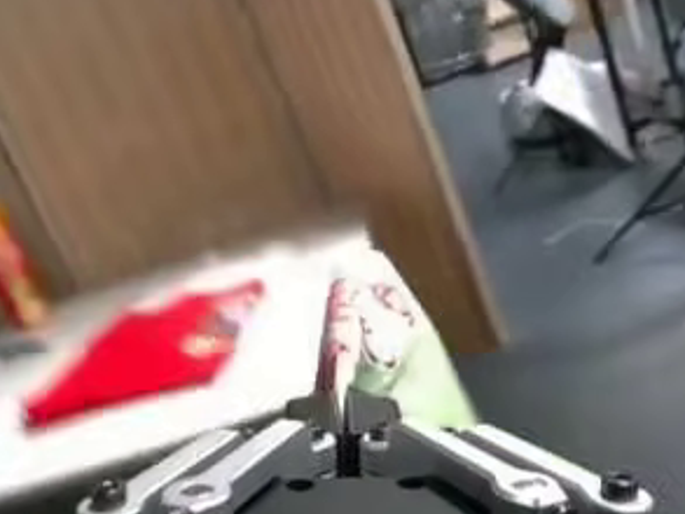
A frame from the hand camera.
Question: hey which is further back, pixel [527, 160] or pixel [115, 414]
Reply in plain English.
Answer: Comparing how far pixel [527, 160] and pixel [115, 414] are from the camera, the farther is pixel [527, 160].

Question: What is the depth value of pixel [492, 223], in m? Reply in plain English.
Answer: The depth at pixel [492, 223] is 3.17 m.

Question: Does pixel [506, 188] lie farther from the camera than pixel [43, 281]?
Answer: Yes

